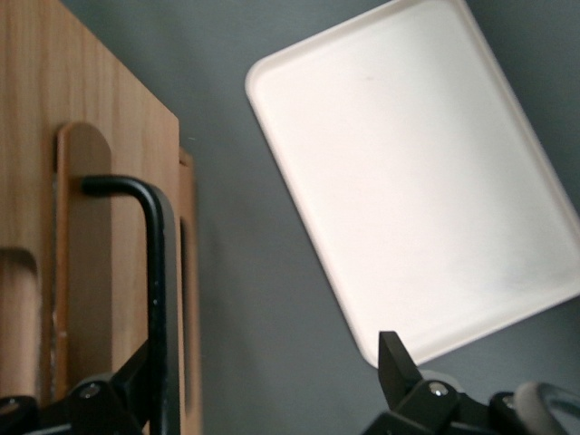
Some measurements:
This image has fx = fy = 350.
the point at column 314, row 394 vs the handle at column 156, row 273 farther - The point at column 314, row 394
viewer distance to the point at column 52, row 378 - 12.6 centimeters
the point at column 348, row 77 z-depth - 40.2 centimeters
closer: the point at column 167, row 160 or the point at column 430, row 341 - The point at column 167, row 160
distance from camera to the point at column 285, row 169 - 39.9 centimeters
the point at column 329, row 391 distance to camera - 38.2 centimeters
